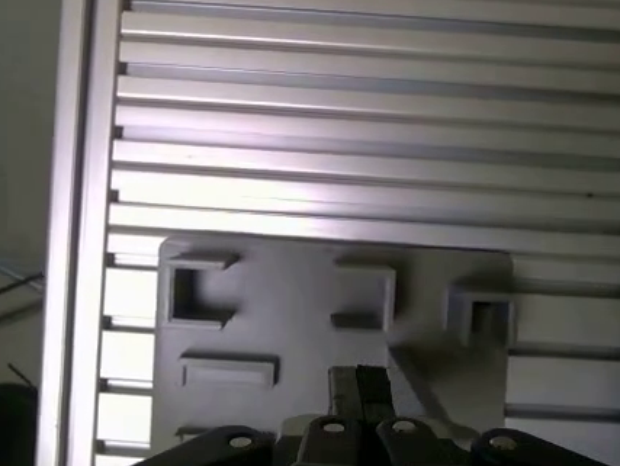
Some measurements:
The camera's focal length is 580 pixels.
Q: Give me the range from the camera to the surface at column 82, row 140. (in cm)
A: Approximately 35.7 cm.
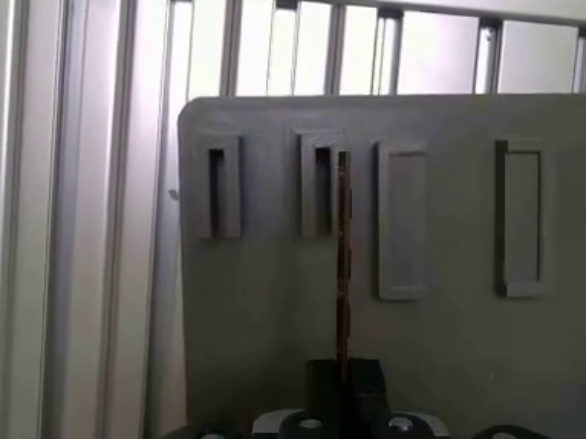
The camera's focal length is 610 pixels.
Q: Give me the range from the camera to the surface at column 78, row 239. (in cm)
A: Approximately 23.3 cm.
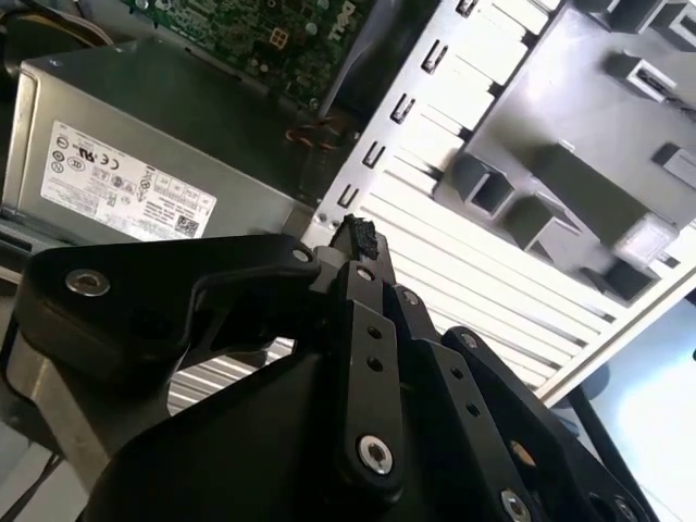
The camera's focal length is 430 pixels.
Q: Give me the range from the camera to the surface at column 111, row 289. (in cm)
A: Approximately 7.1 cm.
